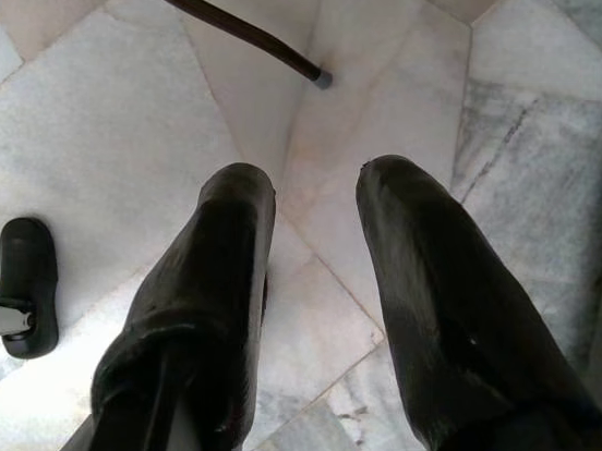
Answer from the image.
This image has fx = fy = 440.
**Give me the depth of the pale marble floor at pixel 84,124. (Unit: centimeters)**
approximately 63.0 cm

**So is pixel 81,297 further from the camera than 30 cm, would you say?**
yes

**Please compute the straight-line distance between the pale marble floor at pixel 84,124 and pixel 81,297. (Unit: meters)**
approximately 0.248 m

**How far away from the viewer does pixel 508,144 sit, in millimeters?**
approximately 697 mm

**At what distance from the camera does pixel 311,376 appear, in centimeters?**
approximately 67.1 cm

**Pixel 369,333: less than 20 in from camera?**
no

